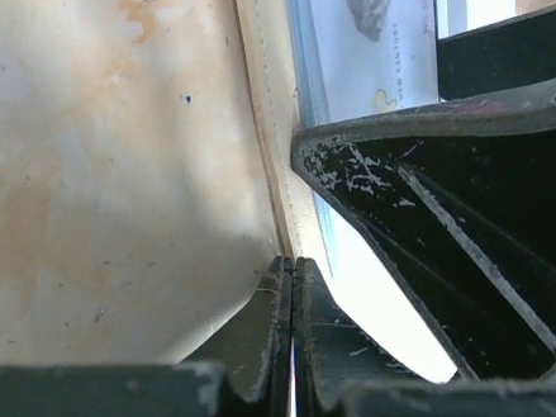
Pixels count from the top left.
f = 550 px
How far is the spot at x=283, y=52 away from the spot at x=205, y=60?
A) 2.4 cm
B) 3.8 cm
A
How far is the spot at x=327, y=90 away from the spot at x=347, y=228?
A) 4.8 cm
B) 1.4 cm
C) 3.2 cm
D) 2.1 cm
A
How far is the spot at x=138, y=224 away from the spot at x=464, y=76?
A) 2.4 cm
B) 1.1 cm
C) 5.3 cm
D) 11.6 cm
D
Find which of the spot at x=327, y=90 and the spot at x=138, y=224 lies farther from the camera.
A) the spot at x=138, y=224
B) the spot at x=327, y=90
B
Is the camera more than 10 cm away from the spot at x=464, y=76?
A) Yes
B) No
A
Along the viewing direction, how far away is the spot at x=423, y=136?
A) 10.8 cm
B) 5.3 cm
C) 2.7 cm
A
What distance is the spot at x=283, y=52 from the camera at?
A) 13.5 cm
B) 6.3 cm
A
